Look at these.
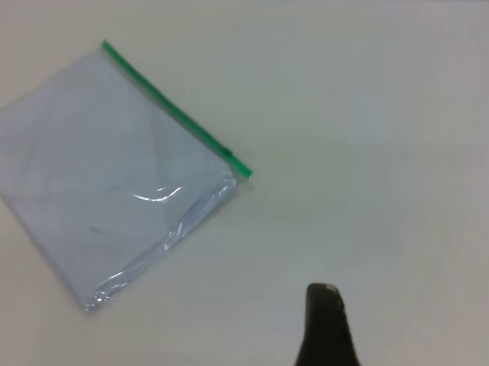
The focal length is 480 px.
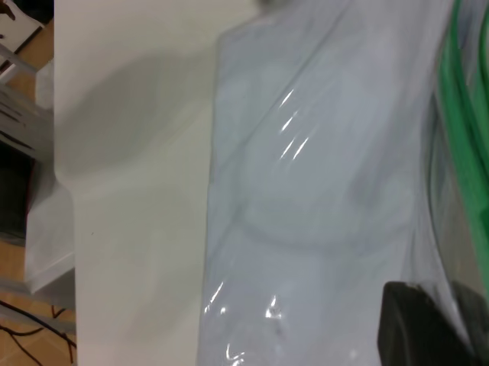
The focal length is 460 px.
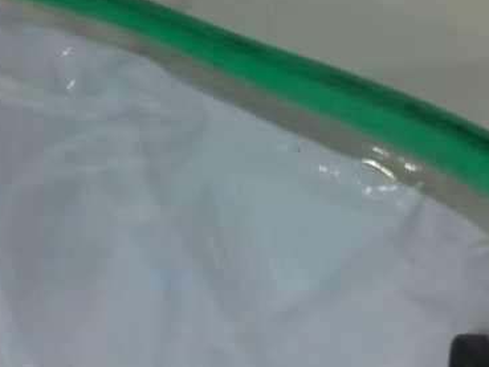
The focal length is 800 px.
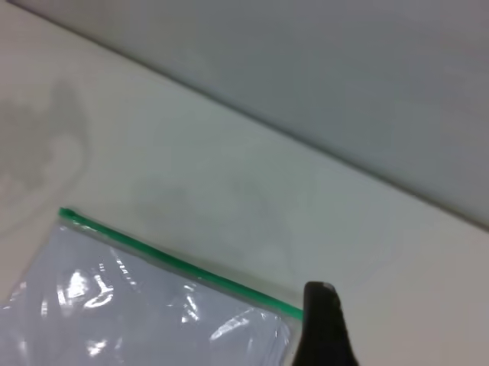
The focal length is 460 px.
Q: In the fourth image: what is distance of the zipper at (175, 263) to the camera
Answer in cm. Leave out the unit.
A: 52.7
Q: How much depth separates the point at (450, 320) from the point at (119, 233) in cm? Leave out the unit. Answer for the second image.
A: 24.4
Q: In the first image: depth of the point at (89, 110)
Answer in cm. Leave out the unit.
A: 63.4
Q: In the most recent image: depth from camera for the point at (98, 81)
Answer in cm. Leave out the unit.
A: 65.6
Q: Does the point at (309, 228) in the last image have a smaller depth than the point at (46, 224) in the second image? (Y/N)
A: Y.
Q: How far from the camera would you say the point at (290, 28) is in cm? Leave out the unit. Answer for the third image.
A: 28.5
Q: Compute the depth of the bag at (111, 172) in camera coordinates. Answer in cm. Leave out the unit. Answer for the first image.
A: 58.6
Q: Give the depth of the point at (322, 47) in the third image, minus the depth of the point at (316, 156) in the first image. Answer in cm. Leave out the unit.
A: -29.9
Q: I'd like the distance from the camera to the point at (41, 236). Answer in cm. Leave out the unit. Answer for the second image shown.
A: 110.3
